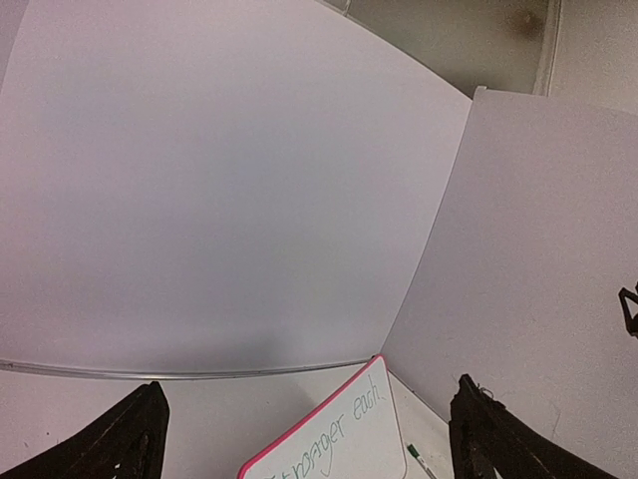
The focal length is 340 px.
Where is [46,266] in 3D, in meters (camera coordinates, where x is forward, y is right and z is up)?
(0.534, -0.527, -0.067)

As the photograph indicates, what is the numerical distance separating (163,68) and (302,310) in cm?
66.3

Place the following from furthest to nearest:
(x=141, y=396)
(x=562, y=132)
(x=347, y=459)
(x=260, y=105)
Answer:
(x=562, y=132) → (x=260, y=105) → (x=347, y=459) → (x=141, y=396)

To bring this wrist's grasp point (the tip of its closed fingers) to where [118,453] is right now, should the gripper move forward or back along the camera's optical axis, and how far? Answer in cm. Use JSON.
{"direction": "back", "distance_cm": 3.0}

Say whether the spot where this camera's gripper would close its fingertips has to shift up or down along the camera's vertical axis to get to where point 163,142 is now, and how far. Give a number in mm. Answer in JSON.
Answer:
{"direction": "up", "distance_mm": 220}

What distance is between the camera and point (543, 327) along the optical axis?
68.8 centimetres

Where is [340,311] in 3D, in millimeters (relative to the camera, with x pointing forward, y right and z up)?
(956, 86, -226)

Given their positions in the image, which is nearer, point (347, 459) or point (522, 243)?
point (347, 459)

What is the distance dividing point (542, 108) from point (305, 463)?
0.972 meters

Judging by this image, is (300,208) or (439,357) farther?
(439,357)

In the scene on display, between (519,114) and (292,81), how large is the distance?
64.5 cm

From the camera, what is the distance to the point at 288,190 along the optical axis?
73.5 cm

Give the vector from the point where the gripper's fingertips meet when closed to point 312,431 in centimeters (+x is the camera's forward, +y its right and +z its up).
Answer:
(29.0, 0.2, -20.2)

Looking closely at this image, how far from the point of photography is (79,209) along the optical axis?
537mm

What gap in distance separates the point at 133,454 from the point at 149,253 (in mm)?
626

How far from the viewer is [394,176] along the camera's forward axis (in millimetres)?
864

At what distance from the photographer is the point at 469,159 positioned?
3.051 feet

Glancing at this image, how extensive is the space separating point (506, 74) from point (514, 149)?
1.041 feet

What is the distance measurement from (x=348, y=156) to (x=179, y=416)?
27.17 inches

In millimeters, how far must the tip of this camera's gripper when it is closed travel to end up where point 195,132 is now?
598

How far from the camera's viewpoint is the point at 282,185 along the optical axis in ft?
2.375

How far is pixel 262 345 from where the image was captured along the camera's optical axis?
0.861 m

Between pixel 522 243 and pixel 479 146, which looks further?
pixel 479 146

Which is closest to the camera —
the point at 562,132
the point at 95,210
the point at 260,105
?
the point at 95,210

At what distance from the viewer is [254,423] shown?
0.663m

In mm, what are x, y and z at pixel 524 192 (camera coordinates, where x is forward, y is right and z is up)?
(776, 570, 109)

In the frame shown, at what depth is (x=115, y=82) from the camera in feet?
1.602
